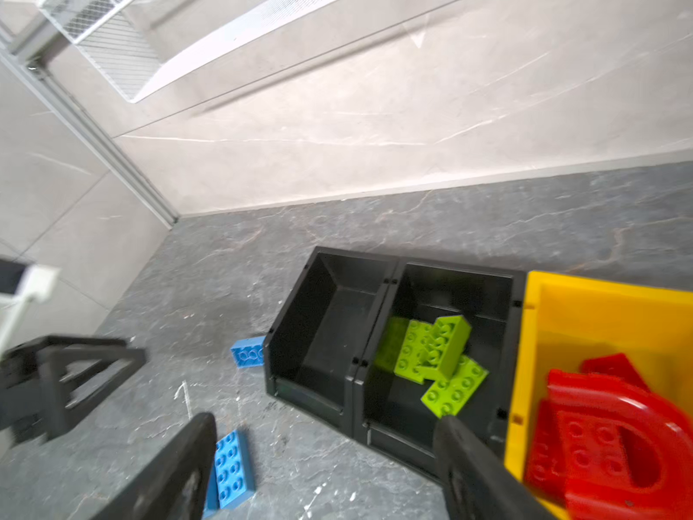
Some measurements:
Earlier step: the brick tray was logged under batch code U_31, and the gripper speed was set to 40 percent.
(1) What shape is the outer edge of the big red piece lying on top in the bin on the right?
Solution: Curved, like an arch
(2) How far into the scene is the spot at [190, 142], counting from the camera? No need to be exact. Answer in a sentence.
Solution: The distance from the camera to the spot at [190, 142] is 622 mm.
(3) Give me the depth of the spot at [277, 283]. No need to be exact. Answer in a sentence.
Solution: The range from the camera to the spot at [277, 283] is 495 mm.
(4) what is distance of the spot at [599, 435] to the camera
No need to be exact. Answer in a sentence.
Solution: The image puts the spot at [599, 435] at a depth of 200 mm.
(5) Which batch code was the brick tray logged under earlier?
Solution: The brick tray was logged under batch code U_31.
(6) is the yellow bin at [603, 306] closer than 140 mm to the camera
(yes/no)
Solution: No.
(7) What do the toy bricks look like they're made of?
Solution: Plastic
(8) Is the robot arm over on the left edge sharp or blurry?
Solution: Blurry, out of focus
